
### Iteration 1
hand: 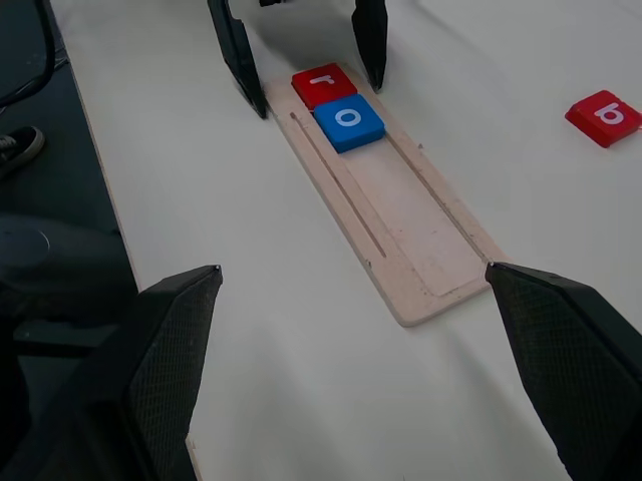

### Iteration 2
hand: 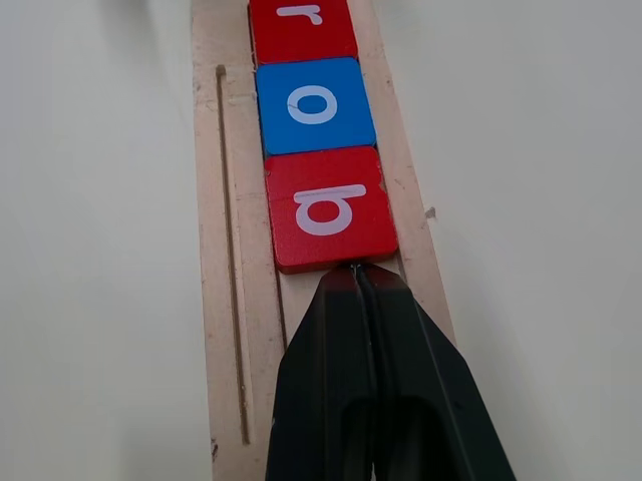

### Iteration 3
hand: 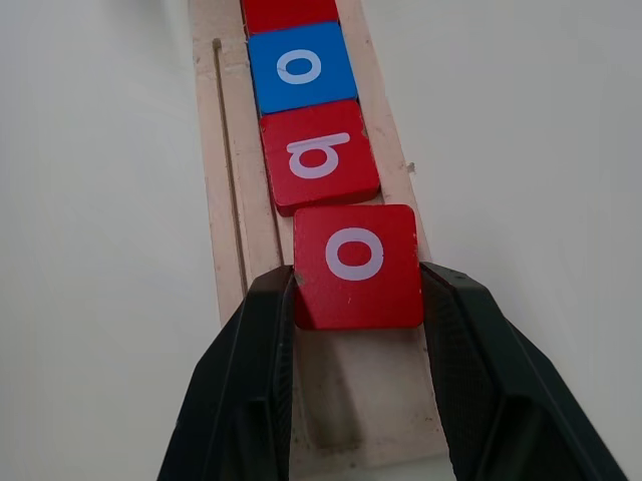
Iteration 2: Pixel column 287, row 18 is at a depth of 11.4 centimeters.
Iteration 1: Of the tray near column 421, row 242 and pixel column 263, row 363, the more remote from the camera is the tray near column 421, row 242.
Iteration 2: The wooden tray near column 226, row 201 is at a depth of 9.8 centimeters.
